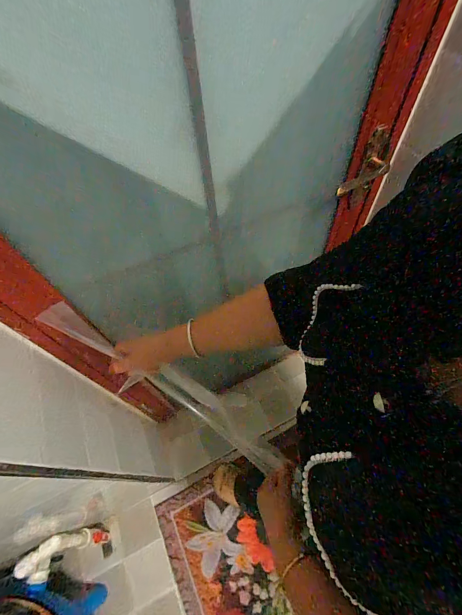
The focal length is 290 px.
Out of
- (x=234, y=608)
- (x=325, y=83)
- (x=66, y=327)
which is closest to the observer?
(x=325, y=83)

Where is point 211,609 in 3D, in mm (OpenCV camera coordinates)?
(-67, 1020, 962)

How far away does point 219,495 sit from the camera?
1121 mm

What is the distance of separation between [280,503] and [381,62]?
68.1 centimetres

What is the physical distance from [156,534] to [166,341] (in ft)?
3.23

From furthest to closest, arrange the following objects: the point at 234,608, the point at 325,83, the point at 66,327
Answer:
the point at 234,608, the point at 66,327, the point at 325,83

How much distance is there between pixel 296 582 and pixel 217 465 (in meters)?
0.89

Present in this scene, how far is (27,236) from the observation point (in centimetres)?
41.5

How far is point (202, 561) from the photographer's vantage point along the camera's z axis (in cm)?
102.0

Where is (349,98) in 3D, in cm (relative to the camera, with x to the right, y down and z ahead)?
(19.7, -34.9, 47.6)

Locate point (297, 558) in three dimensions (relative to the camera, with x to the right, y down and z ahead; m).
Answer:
(0.083, 0.315, 0.357)

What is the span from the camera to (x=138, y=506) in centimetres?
112.1

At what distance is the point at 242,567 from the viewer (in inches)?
39.63

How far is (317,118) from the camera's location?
0.48 metres

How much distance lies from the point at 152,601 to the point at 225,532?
12.15 inches

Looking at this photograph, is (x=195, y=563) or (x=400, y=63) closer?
(x=400, y=63)

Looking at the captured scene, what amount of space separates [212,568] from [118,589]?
0.33 metres

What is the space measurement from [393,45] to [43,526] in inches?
57.29

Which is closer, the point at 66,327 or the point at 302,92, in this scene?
the point at 302,92

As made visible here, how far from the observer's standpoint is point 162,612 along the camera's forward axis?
0.96 metres

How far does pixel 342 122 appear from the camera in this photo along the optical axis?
1.658 ft

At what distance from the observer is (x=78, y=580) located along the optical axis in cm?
96.9
